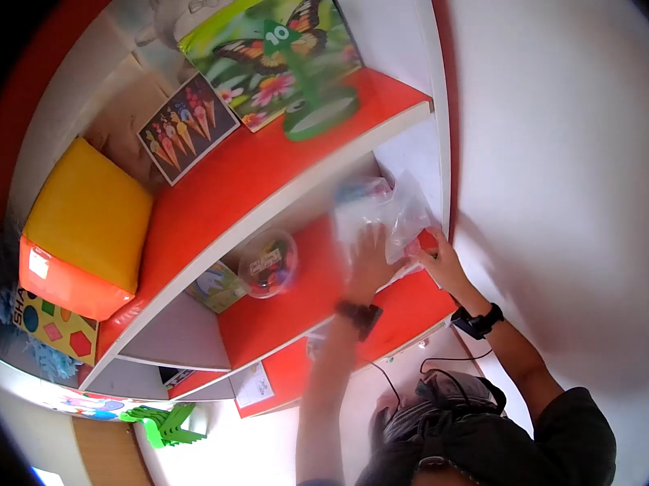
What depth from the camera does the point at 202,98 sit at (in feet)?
0.990

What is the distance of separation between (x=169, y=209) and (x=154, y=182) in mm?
118

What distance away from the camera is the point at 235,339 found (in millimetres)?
622

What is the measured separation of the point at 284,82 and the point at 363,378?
1675mm

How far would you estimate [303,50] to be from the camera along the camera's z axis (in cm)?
23.0

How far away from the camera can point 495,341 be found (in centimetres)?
31.0

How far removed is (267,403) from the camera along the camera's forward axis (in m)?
0.861

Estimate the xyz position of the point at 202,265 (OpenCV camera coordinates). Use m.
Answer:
(-0.130, 0.022, 0.241)

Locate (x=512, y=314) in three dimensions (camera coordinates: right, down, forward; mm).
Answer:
(372, 140, 376)

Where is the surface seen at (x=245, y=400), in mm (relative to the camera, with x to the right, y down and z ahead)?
(-370, 688, 906)

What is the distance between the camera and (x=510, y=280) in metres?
0.344

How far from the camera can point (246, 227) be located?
23.2cm

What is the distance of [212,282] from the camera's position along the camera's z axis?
61.6cm

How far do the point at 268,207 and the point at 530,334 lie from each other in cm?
47.6

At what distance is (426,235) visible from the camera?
44.2cm
